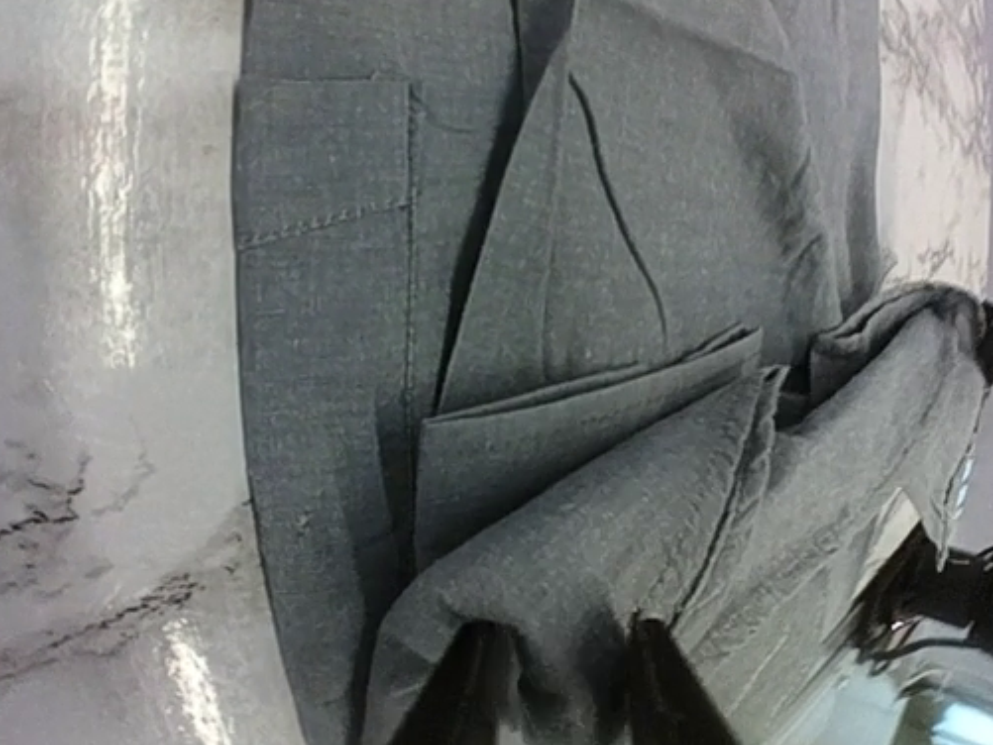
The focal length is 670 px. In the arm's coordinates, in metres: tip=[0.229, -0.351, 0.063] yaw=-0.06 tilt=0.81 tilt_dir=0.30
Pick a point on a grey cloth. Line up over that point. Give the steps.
Grey cloth: pixel (559, 102)
Going straight down, the gripper lands at: (481, 597)
Gap right in the picture ≈ 0.042 m
Gap up in the picture ≈ 0.086 m
Picture right, in the arm's axes = (cos(yaw), sin(yaw)) = (cos(-0.06), sin(-0.06)) = (0.998, -0.060)
Picture up, in the arm's axes = (-sin(yaw), cos(yaw)) = (0.060, 0.998)
Move = gap right × picture right + gap up × picture up = 0.042 × (0.998, -0.060) + 0.086 × (0.060, 0.998) = (0.047, 0.083) m
New position = tip + move = (0.229, -0.351) + (0.047, 0.083) = (0.276, -0.268) m
Length of the move = √(0.047² + 0.083²) = 0.095 m
Lined up to begin with (within 0.02 m)? 0.095 ≥ 0.02, so no
